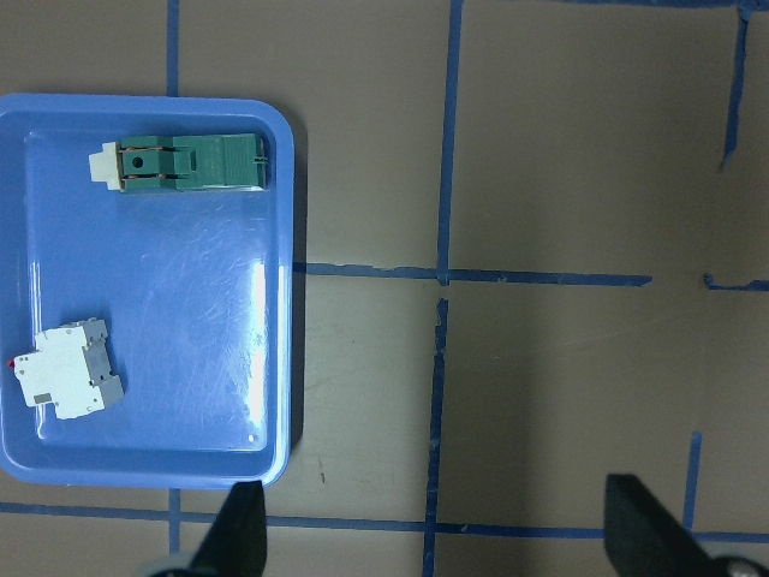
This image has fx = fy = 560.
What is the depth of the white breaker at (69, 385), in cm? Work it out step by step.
True size ≈ 7.7 cm
Edges: (54, 329), (78, 416)
Size in pixels = √((78 - 54)² + (416 - 329)²) = 90 px
Distance from the camera = focal length · true size / size in pixels = 560 · 7.7 / 90 = 47.9 cm
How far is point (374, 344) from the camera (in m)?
0.50
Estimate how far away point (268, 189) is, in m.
0.48
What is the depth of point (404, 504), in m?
0.52
